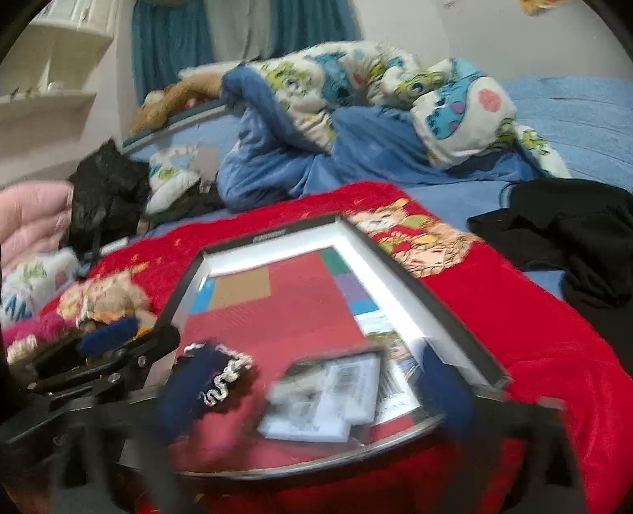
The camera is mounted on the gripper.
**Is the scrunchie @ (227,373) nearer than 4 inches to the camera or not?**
no

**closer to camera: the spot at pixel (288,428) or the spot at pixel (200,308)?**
the spot at pixel (288,428)

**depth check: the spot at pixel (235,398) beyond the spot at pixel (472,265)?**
no

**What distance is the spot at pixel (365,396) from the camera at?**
4.8 inches

